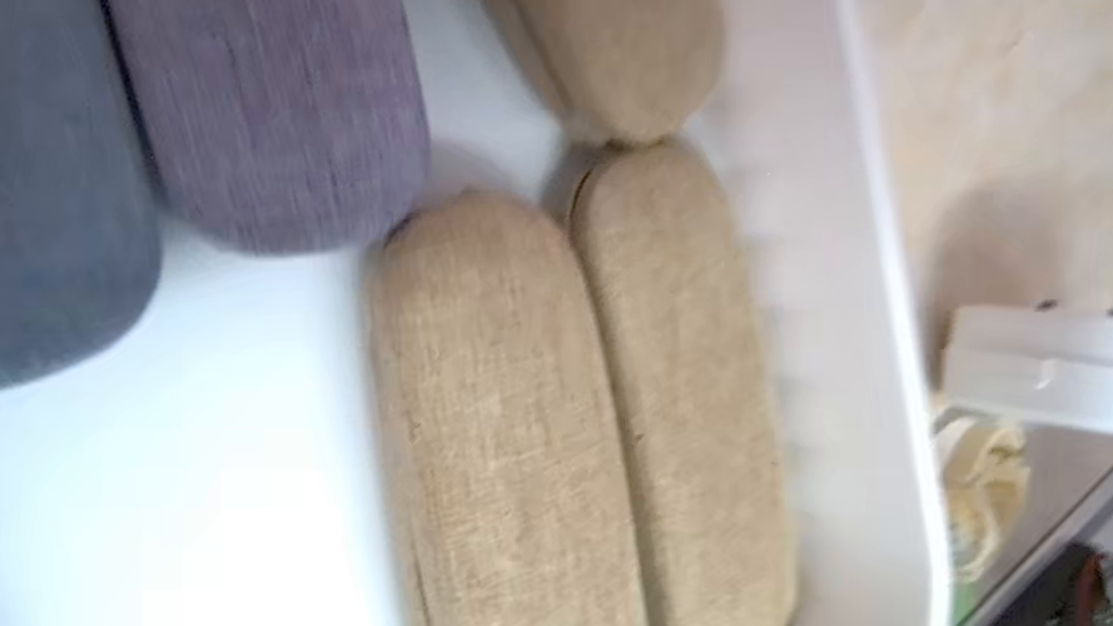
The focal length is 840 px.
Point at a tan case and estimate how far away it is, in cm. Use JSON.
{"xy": [502, 451], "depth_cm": 21.2}
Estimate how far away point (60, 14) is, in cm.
16.0
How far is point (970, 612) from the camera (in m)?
0.384
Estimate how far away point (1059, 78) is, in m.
0.430
